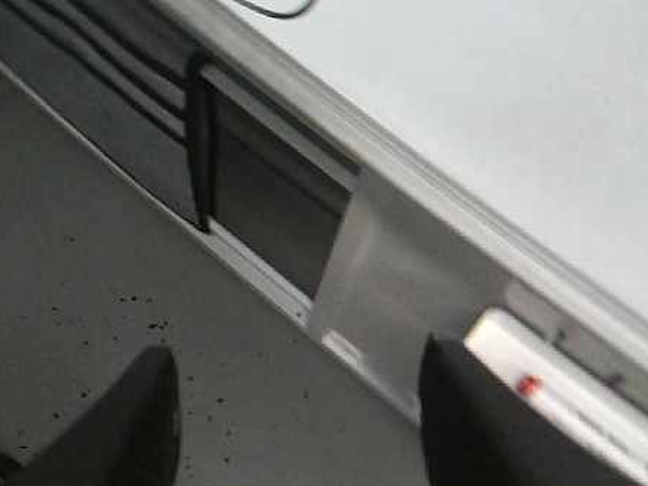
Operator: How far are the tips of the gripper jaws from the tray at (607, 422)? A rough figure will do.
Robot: ~36 centimetres
